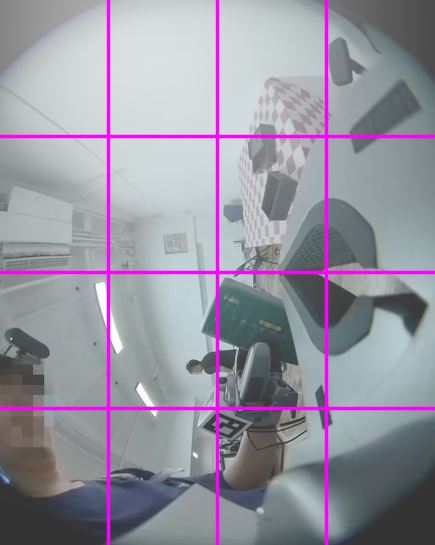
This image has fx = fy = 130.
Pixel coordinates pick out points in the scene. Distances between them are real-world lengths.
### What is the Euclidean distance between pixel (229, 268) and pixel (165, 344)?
I'd say 2.89 meters.

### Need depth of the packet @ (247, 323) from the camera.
The camera is 0.15 meters from the packet @ (247, 323).

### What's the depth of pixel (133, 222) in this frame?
It's 2.84 meters away.

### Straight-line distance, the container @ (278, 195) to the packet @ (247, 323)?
Around 0.58 meters, point to point.

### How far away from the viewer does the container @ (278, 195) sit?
Its depth is about 0.49 meters.

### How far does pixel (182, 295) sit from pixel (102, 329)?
The distance is about 1.97 meters.

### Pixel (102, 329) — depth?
I'd say 1.91 meters.

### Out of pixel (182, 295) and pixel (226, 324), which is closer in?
I'd say pixel (226, 324).

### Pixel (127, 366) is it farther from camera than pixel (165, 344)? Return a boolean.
False

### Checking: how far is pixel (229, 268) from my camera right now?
3.23 meters, roughly.

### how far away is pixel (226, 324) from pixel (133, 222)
Estimated: 3.69 meters.

